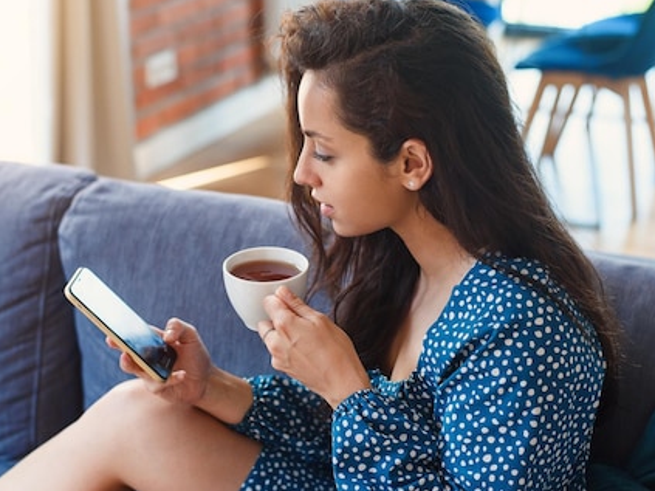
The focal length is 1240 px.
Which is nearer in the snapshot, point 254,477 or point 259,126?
point 254,477

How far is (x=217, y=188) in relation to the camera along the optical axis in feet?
13.3

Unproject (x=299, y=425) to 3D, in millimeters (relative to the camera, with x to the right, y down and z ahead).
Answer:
(-37, 240, 1659)

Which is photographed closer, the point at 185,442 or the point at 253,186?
the point at 185,442

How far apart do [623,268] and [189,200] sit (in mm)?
652

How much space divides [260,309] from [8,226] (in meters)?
0.63

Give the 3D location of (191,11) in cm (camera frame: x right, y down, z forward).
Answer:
(-48, -82, 433)

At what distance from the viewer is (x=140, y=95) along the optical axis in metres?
4.08

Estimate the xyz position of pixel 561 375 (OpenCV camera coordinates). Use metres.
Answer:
(0.25, 0.14, 1.33)

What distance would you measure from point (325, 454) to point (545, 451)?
1.36 feet

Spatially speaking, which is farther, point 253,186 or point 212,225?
point 253,186

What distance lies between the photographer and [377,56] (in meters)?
1.41

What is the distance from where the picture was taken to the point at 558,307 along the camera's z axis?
137 cm

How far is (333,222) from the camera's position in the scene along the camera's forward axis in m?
1.47

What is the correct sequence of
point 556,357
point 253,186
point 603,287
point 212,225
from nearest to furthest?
1. point 556,357
2. point 603,287
3. point 212,225
4. point 253,186

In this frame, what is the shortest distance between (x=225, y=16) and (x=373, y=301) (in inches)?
122

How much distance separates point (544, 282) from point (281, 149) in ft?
10.1

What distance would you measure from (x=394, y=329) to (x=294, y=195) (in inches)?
8.7

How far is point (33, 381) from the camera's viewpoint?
1922mm

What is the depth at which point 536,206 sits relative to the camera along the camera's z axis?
1.43 metres

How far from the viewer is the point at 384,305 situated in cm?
165

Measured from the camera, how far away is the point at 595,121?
468 centimetres

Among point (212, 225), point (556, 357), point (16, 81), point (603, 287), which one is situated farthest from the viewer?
point (16, 81)
